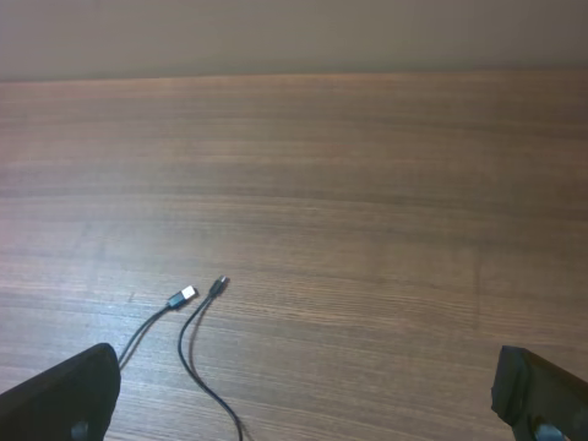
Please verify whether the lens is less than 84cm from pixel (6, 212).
Yes.
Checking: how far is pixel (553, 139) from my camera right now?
Pixel (553, 139) sits about 48cm away.
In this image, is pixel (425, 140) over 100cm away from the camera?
No.
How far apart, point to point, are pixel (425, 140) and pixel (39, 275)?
51cm or so.
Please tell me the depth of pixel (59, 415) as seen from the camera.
I'd estimate 7cm.
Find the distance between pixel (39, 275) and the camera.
Maybe 50cm.
